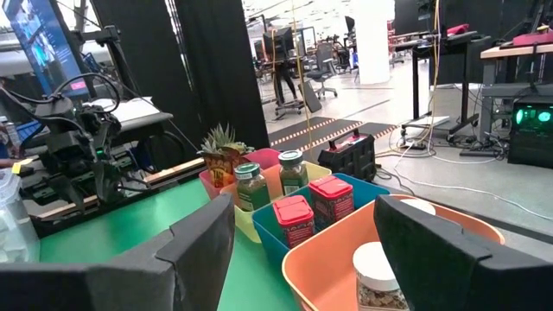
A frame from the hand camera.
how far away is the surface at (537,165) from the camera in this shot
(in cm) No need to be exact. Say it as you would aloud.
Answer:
two hundred twelve centimetres
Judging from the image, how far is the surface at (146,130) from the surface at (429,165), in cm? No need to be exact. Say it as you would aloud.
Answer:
two hundred twenty-nine centimetres
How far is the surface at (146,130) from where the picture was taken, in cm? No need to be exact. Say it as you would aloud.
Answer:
one hundred five centimetres
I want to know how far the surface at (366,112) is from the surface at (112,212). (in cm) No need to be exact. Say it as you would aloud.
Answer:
three hundred eighty-three centimetres
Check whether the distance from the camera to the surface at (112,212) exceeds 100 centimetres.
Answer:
no
